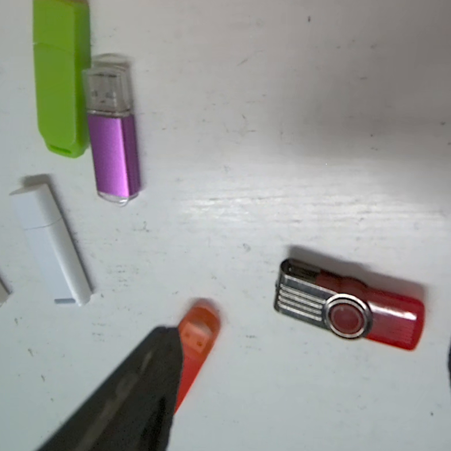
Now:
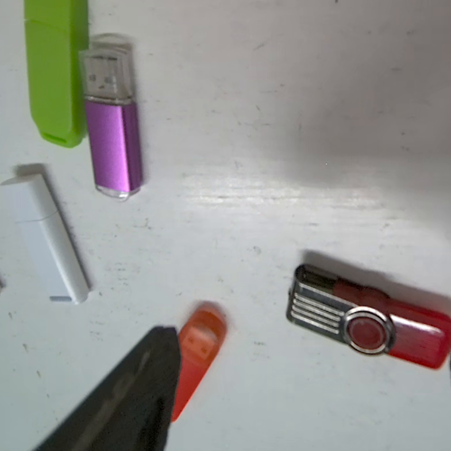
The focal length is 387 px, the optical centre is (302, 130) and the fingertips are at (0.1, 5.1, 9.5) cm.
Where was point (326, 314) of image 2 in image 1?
[310, 303]
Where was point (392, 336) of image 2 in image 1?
[370, 321]
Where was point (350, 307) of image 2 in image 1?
[331, 294]
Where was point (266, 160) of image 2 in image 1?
[252, 163]
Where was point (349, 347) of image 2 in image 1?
[331, 333]
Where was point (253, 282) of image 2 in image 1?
[244, 277]
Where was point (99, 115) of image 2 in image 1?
[101, 127]
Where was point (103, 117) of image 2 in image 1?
[104, 129]
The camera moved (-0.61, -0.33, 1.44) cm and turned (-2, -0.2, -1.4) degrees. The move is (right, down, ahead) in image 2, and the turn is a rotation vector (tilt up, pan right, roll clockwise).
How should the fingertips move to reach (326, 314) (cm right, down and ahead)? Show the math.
Match in image 1: (310, 303)
Lens distortion: small
Corrected for the turn = (310, 303) rotated by (2, 0.2, 1.4) degrees = (307, 287)
Disparity in y = 287 - 314 = -27 px
Pixels from centre = 287 - 130 = 157 px
Depth = (focal length · move down - pixels from centre · move ahead) / disparity = (387 · (-0.33) - 157 · 1.44) / (-27) = (-127.71 - 226.08) / (-27) = -353.79 / (-27) = 13.1 cm
Right of the camera ≈ 0.8 cm
Down from the camera ≈ 5.8 cm
Offset = (right, down, depth) - fingertips = (0.8, 5.8, 13.1) - (0.1, 5.1, 9.5) = (0.7, 0.7, 3.6) cm
Between the fingers? no
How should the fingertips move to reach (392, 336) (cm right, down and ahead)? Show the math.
Match in image 1: (370, 321)
Lens distortion: small
Corrected for the turn = (370, 321) rotated by (2, 0.2, 1.4) degrees = (366, 306)
Disparity in y = 306 - 336 = -30 px
Pixels from centre = 306 - 130 = 176 px
Depth = (focal length · move down - pixels from centre · move ahead) / disparity = (387 · (-0.33) - 176 · 1.44) / (-30) = (-127.71 - 253.44) / (-30) = -381.15 / (-30) = 12.7 cm
Right of the camera ≈ 3.0 cm
Down from the camera ≈ 6.3 cm
Offset = (right, down, depth) - fingertips = (3.0, 6.3, 12.7) - (0.1, 5.1, 9.5) = (2.9, 1.2, 3.2) cm
Between the fingers? no
